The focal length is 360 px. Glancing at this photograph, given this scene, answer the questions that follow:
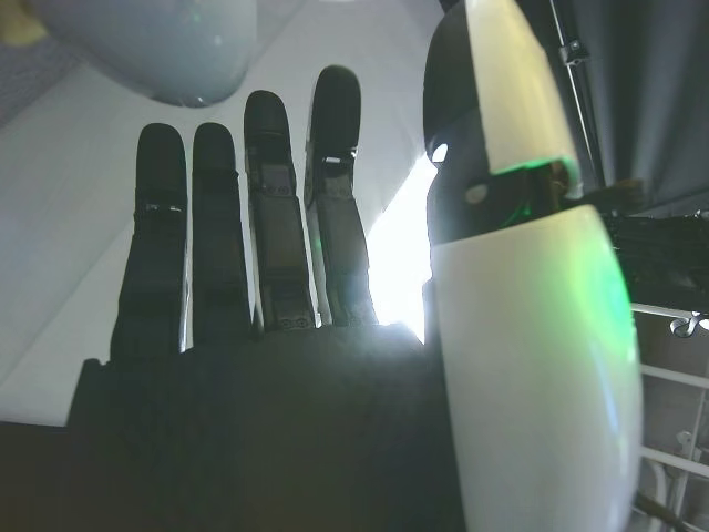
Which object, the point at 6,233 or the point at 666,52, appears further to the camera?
the point at 666,52

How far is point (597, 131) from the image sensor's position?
0.66 meters

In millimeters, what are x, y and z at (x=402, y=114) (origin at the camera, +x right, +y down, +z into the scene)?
(65, -240, 492)

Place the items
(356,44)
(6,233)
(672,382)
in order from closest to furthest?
(6,233)
(356,44)
(672,382)

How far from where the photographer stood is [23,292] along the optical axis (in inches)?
8.97

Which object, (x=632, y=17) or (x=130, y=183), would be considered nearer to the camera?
(x=130, y=183)

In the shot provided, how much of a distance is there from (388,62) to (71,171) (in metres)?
0.40

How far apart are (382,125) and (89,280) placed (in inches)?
14.87

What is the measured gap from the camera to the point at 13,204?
223 millimetres

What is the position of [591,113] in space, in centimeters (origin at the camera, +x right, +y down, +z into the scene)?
(44.4, -32.6, 64.3)

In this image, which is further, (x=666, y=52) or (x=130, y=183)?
(x=666, y=52)

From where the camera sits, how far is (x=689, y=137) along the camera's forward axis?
2.042ft

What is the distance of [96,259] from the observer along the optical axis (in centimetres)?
25.3

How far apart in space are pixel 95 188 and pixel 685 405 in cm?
291.3

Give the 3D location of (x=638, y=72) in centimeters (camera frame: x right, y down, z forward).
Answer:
(48.4, -36.6, 57.0)

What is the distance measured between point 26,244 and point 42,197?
0.03 m

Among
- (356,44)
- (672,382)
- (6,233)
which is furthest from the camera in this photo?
(672,382)

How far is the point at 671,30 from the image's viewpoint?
1.679ft

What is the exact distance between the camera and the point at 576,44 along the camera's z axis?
57.1 centimetres

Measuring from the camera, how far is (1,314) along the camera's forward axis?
0.726 ft

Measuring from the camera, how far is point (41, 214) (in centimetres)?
23.2

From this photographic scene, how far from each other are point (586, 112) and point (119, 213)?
0.78 metres

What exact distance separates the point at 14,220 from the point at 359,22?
41.8cm
